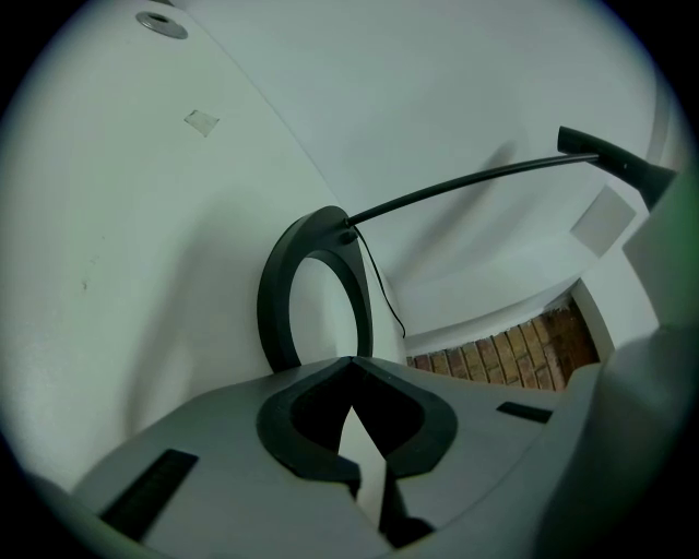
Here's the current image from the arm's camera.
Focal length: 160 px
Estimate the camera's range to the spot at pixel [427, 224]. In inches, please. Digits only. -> 12.0
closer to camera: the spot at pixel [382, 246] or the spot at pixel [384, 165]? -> spot at pixel [384, 165]
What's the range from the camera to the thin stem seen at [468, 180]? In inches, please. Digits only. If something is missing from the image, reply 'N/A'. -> 5.1
